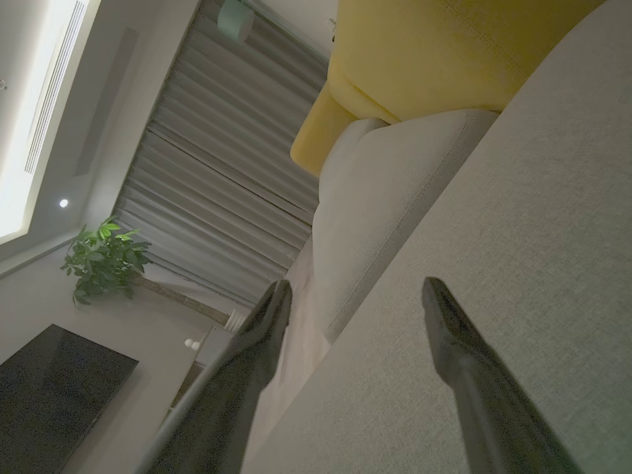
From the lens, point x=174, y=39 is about 328 cm away.
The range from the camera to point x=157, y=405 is 249 cm.
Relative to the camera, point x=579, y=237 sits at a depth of 18 cm.
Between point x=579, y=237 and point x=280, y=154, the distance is 358 cm.
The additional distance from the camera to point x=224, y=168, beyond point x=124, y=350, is 89 cm.
